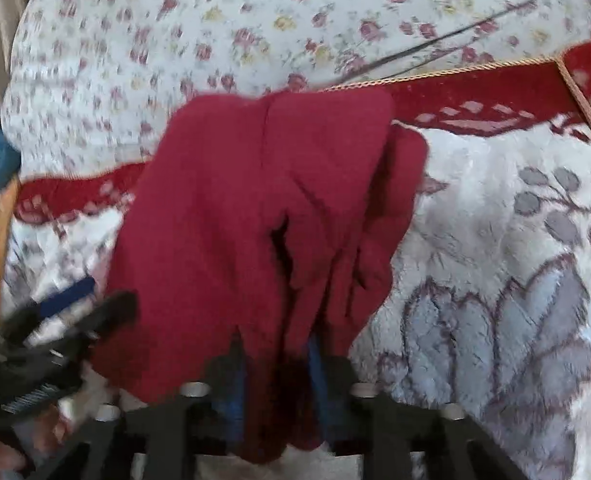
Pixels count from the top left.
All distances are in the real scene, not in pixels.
Question: The spot at 455,337 and the spot at 372,38: distance? Answer in a sentence.
Answer: The distance of the spot at 455,337 from the spot at 372,38 is about 324 mm.

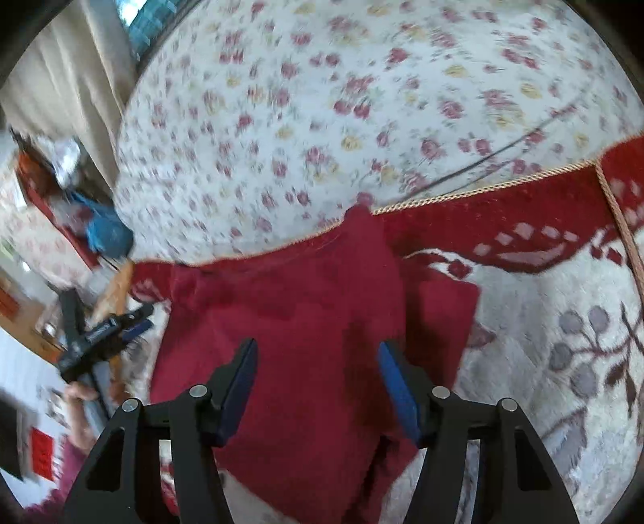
Question: The spot at 117,212 and the spot at 157,155: distance? Answer in a sentence.
Answer: The distance of the spot at 117,212 from the spot at 157,155 is about 451 mm.

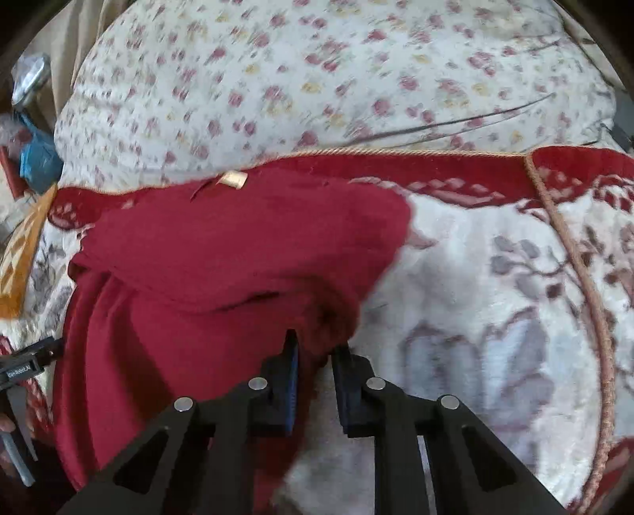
Question: The spot at 432,338 and the spot at 461,367: distance? Answer in a sentence.
Answer: The distance of the spot at 432,338 from the spot at 461,367 is about 27 mm.

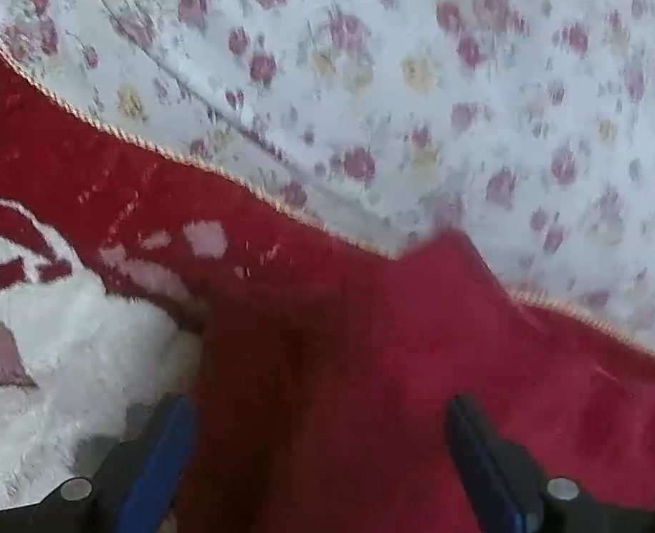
Question: The spot at 223,372 and the spot at 88,100: distance? Answer in a sentence.
Answer: The distance of the spot at 223,372 from the spot at 88,100 is about 244 mm.

